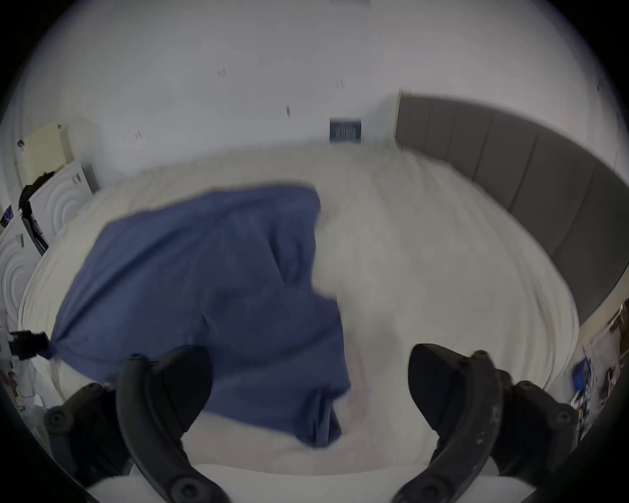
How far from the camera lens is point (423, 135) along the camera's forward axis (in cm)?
63.2

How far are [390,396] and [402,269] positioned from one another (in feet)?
0.57

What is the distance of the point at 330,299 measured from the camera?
0.23 metres

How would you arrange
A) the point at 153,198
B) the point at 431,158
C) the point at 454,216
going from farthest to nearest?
the point at 431,158 > the point at 153,198 > the point at 454,216

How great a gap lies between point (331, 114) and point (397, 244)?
0.93m

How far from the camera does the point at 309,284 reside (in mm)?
244

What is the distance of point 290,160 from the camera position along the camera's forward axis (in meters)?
0.63

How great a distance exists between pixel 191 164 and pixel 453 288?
1054 mm

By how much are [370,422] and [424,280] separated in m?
0.20

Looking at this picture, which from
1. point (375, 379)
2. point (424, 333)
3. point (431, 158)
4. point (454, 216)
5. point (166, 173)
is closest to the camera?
point (375, 379)

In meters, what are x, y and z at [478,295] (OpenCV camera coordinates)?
(0.244, 0.065, 0.219)

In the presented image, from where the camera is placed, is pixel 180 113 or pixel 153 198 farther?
pixel 180 113

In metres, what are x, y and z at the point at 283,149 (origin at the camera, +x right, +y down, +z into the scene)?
(-0.137, -0.450, 0.785)

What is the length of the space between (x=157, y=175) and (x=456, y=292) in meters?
1.15

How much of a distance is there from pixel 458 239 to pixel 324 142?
92.4cm

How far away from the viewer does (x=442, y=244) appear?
0.986 ft

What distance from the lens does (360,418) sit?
0.451 ft

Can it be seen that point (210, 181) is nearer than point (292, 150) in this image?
Yes

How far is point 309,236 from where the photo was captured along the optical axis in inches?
12.02

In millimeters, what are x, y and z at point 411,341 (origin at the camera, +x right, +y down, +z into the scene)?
(111, 102, 191)

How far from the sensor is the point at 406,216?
14.17 inches

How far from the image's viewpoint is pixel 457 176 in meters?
0.47

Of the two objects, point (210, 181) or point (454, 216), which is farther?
point (210, 181)
